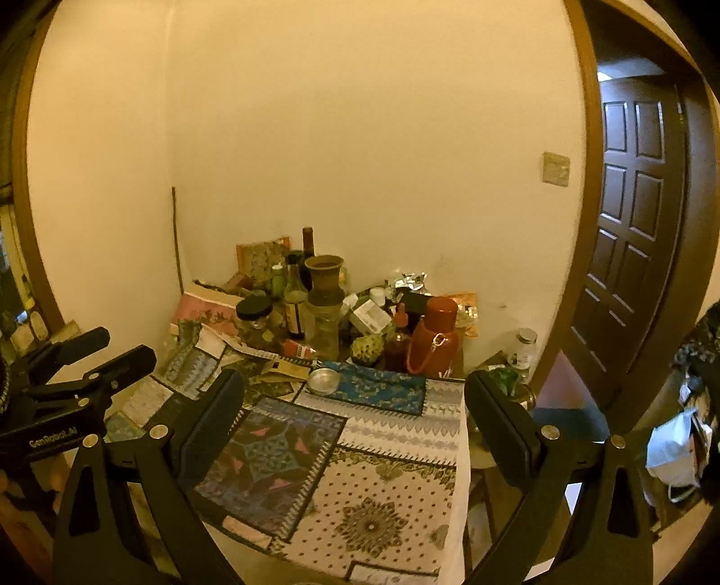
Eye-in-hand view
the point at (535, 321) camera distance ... 74.7 cm
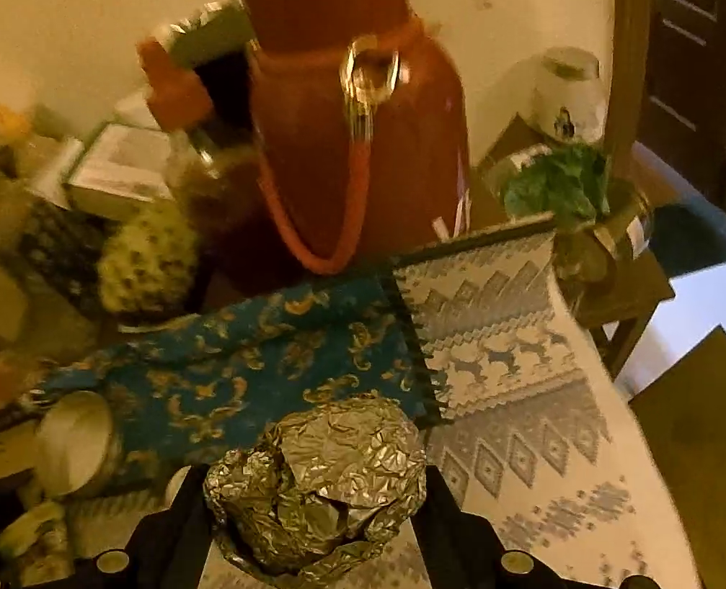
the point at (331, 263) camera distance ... 19.7 cm
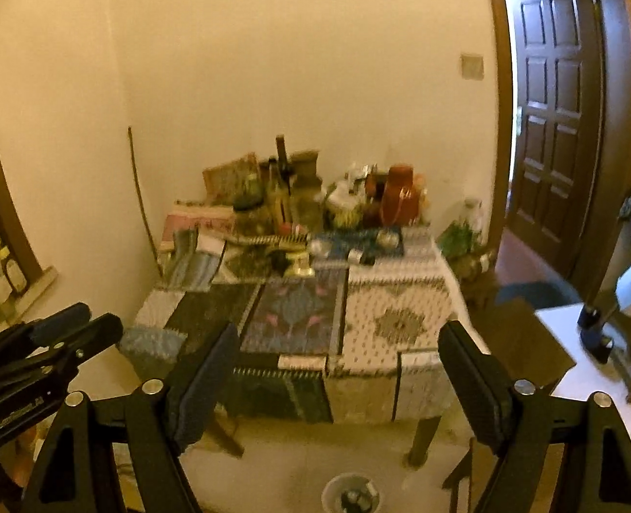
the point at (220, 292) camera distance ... 69.4 cm
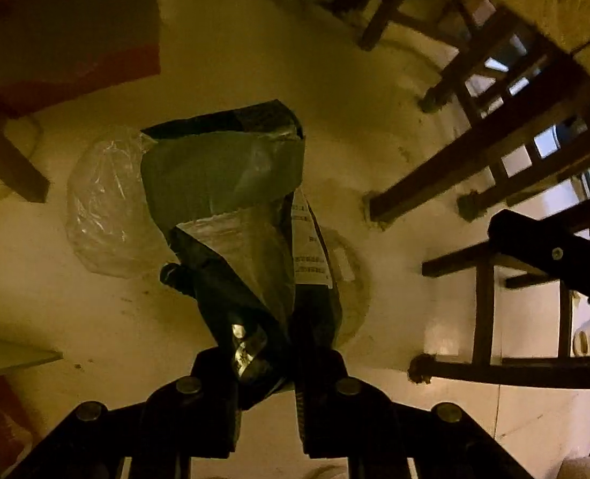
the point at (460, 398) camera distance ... 60.1 cm
